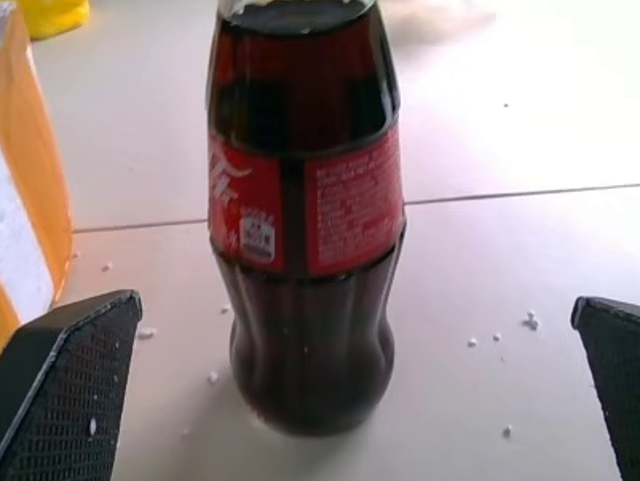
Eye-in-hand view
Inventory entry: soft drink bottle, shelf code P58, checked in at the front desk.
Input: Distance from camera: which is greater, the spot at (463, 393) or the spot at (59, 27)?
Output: The spot at (59, 27) is further away.
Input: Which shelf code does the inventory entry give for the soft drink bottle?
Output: The inventory entry gives the shelf code P58.
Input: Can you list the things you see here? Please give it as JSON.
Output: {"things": ["bottle of dark liquid with a red label", "two black gripper fingers", "orange and white object at the left edge", "yellow object in the top left corner", "small white bits", "pale tiled surface"]}
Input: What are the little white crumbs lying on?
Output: Most of the little white crumbs are lying on the pale tiled surface around the bottle.
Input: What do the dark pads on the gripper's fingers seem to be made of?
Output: They seem to be made of black plastic or rubber with a textured surface.
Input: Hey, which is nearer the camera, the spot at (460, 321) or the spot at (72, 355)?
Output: Pretty sure it's the spot at (72, 355).
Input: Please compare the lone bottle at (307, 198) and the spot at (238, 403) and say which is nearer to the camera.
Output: The nearer one is the lone bottle at (307, 198).
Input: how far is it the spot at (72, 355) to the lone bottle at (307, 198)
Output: My estimate is 0.092 m.
